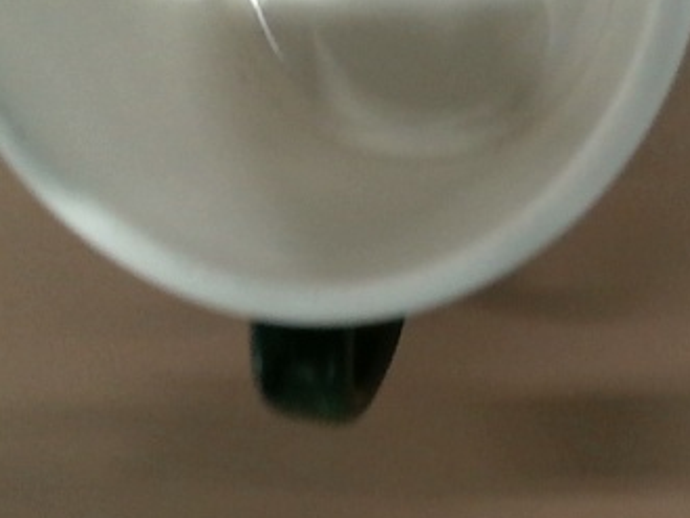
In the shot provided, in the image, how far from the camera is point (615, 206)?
0.178 metres

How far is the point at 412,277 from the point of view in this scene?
11.1cm

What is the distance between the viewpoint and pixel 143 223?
0.394 ft

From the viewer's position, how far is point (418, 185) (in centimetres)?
17.6

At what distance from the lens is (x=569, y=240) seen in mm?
184

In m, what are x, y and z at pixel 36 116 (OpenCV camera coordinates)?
(-0.043, -0.020, 0.123)

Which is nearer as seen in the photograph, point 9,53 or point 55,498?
point 9,53

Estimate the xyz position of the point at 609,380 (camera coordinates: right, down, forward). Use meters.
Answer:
(0.065, 0.030, 0.191)

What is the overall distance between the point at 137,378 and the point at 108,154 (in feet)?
0.359

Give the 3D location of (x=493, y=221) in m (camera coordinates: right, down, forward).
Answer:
(0.021, -0.005, 0.115)

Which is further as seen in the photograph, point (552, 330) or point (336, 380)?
point (552, 330)

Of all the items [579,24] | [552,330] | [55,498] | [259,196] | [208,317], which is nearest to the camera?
[259,196]

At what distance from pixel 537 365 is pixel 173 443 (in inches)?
4.04

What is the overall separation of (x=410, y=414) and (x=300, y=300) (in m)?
0.105

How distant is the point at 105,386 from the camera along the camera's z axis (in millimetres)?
230

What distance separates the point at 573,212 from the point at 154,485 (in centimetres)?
16.6

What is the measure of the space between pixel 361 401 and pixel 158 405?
9.6 cm

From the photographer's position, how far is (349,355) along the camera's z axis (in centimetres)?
14.4

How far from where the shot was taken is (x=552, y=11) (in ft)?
0.555

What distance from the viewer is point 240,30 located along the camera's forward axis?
0.601 ft

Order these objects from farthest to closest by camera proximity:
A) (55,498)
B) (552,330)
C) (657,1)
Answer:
(55,498) → (552,330) → (657,1)

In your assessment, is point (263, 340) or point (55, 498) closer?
point (263, 340)

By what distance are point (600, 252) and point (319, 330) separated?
0.076 meters
